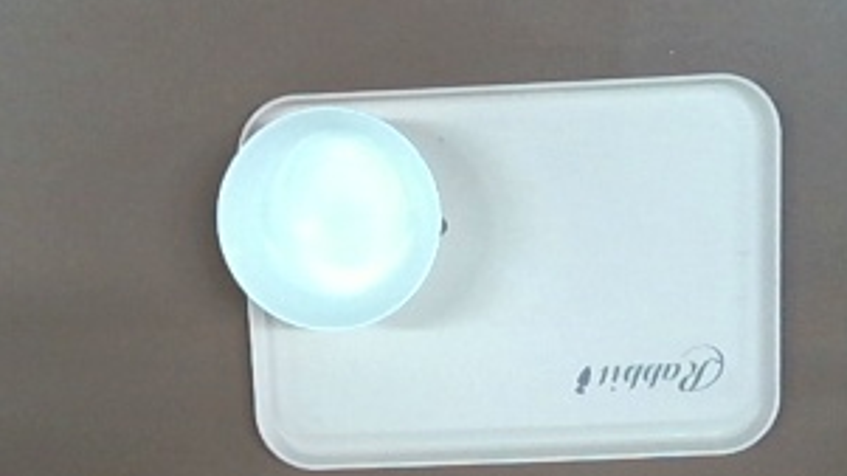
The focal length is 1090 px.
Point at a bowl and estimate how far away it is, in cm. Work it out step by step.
Position in the image: (327, 198)
Endpoints: (218, 218), (440, 218)
Span in pixels = 440 - 218 = 222 px
Physical span ≈ 12.0 cm
Distance from the camera = focal length * physical span / span in pixels = 1090 * 12.0 / 222 = 58.9 cm
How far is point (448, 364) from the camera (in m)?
0.643
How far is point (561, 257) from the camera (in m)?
0.631
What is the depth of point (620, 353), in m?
0.637
